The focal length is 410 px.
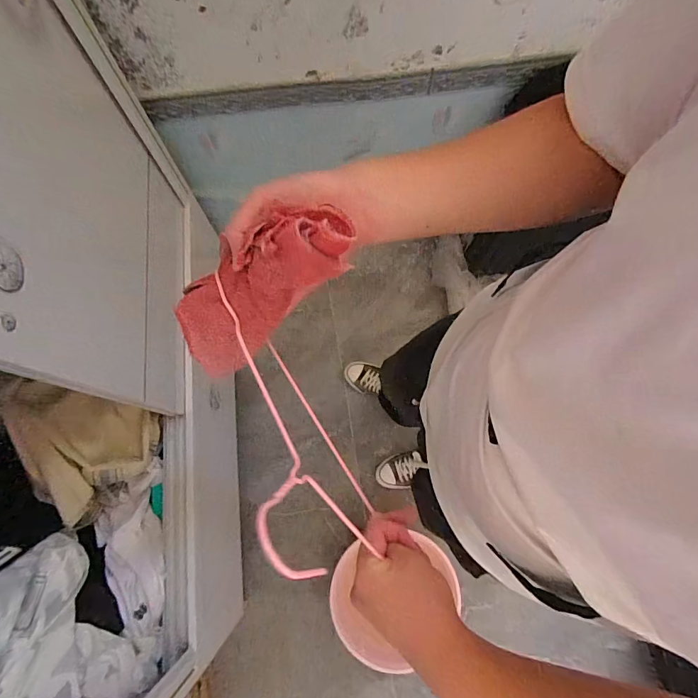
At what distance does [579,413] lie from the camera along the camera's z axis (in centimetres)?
23.8

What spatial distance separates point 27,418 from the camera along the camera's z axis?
800 millimetres

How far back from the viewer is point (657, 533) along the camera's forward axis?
7.87 inches

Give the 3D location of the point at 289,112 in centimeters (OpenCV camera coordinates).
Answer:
(-14.8, -58.3, 101.8)

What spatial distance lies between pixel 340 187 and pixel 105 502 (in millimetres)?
864

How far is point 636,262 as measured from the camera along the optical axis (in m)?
0.21

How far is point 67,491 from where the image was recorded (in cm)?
80.9

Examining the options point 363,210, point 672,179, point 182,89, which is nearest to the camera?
point 672,179

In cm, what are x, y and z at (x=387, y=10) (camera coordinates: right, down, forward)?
(7.9, -69.0, 84.5)

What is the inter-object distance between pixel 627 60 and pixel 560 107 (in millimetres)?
78

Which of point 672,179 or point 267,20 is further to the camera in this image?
point 267,20

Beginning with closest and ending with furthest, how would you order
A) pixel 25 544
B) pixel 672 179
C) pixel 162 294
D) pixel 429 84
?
pixel 672 179 → pixel 25 544 → pixel 429 84 → pixel 162 294

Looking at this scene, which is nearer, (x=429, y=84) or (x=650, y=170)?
(x=650, y=170)

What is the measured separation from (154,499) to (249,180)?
2.878 ft

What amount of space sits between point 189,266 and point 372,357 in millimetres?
710

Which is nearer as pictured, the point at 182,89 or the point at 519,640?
the point at 182,89

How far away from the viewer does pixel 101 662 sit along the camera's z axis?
2.327ft

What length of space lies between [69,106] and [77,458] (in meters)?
0.66

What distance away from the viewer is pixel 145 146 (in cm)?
86.1

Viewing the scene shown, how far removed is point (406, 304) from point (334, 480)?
0.67m

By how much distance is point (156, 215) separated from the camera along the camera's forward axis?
1008mm

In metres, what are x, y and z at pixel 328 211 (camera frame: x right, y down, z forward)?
(-0.016, -0.112, 0.335)

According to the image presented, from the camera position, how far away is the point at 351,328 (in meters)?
1.48
